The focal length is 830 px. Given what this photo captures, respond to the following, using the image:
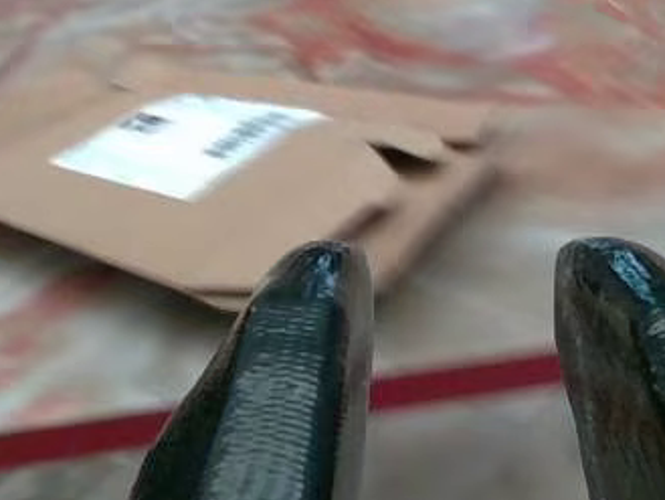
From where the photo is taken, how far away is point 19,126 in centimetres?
47.6

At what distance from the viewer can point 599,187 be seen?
0.288m

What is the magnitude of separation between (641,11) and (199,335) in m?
0.285

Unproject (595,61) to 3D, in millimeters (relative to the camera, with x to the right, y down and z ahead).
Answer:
(122, -87, 372)

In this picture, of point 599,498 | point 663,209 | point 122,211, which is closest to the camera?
point 599,498

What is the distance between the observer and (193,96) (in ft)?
1.399

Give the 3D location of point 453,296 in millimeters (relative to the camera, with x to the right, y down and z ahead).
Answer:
(38, 14, 258)

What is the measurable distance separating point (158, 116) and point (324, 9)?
6.96 inches

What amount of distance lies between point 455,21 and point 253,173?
0.615 feet

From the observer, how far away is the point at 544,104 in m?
0.349

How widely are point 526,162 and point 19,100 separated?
1.117 feet

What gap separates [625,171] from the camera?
29.2cm

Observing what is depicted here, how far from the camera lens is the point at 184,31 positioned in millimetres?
563

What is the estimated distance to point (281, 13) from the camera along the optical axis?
1.795 ft

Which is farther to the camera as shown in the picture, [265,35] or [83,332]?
[265,35]

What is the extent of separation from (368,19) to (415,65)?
89 mm

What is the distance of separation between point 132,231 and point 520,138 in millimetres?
155

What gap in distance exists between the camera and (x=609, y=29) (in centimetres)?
39.9

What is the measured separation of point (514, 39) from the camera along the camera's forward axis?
41.7 cm

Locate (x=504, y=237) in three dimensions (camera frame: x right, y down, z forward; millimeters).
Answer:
(58, -4, 277)

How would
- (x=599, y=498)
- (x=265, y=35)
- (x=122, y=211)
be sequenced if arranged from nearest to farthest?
(x=599, y=498)
(x=122, y=211)
(x=265, y=35)

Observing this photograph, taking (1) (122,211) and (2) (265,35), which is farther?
(2) (265,35)

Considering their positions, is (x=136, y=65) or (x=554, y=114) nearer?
(x=554, y=114)
